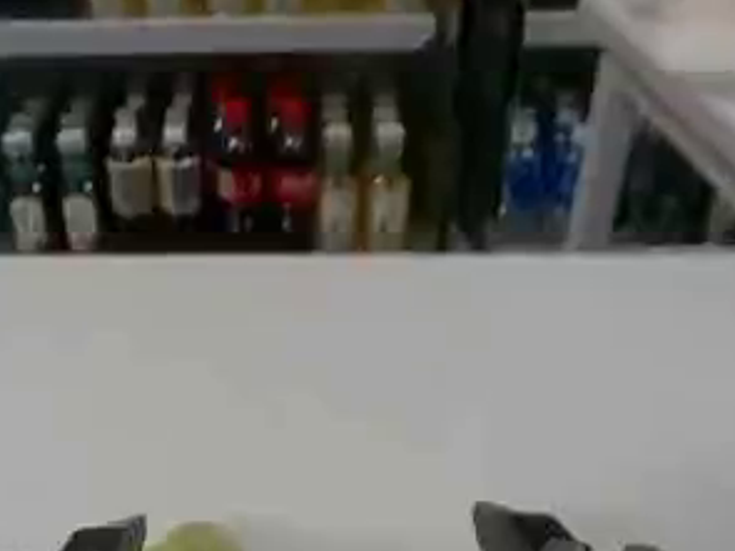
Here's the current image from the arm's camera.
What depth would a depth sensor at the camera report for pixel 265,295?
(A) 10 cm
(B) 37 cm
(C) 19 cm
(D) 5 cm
(B)
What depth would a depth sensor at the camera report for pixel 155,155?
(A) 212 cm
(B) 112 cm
(B)
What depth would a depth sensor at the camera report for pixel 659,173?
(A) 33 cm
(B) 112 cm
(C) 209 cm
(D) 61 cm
(B)
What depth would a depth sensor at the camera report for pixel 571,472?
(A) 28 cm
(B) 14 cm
(A)
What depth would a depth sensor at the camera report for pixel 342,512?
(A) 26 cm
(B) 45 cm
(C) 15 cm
(A)
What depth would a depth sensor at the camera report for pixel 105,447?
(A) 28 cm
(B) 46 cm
(A)
